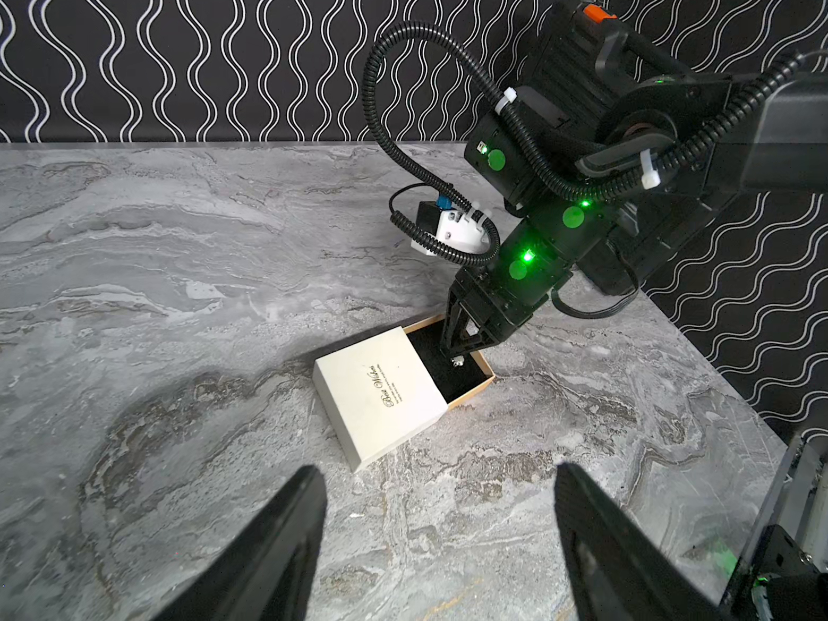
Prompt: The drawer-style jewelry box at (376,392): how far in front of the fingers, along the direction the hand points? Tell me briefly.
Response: 0.182 metres in the pointing direction.

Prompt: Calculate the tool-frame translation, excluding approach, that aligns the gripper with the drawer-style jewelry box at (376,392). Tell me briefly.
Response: You'd move 0.059 metres to the left and 0.136 metres down.

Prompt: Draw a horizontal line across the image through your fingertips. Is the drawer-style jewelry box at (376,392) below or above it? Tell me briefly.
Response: In the image, the drawer-style jewelry box at (376,392) is above the fingertips.

